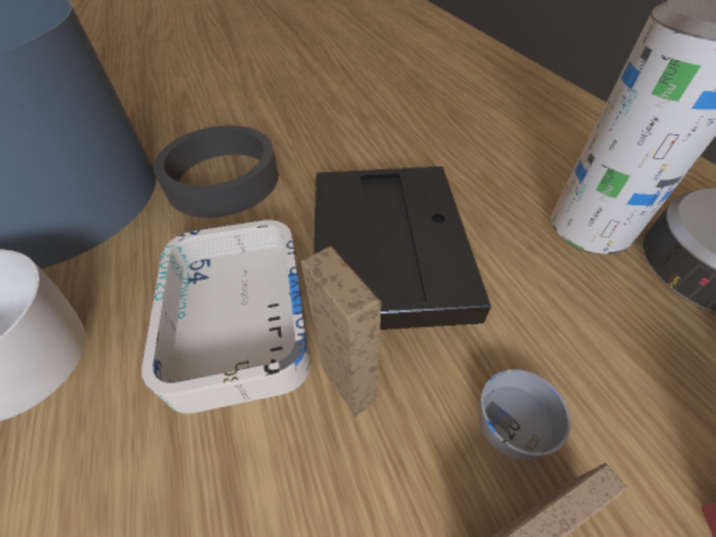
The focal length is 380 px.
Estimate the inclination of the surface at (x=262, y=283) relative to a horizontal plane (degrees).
around 0 degrees
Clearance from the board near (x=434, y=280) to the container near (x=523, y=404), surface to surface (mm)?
around 36 mm
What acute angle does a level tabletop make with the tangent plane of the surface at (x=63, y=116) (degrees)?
around 90 degrees
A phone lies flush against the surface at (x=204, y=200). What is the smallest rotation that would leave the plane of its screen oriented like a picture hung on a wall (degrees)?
around 0 degrees
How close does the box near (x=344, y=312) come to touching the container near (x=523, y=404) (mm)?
around 48 mm
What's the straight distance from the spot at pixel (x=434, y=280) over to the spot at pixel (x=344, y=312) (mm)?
around 110 mm
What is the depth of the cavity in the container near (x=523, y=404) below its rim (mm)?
around 14 mm
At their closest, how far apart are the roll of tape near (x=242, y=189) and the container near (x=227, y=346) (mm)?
around 41 mm
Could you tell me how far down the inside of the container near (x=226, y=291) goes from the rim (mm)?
around 21 mm
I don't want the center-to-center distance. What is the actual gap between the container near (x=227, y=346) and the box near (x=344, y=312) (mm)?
around 7 mm
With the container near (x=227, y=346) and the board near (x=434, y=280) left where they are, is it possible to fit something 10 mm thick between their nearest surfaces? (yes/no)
no
